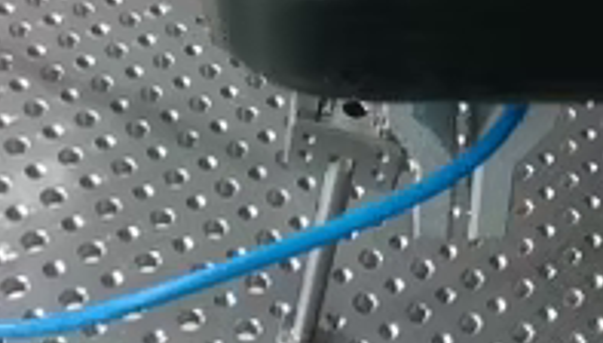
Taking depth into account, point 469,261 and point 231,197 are 9.4 cm apart.
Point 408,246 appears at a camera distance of 35.0 cm.
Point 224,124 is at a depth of 37.5 cm.
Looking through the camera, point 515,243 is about 35.9 cm away.
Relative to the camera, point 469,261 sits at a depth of 35.1 cm.
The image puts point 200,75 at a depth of 38.9 cm.
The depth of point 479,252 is 35.4 cm.
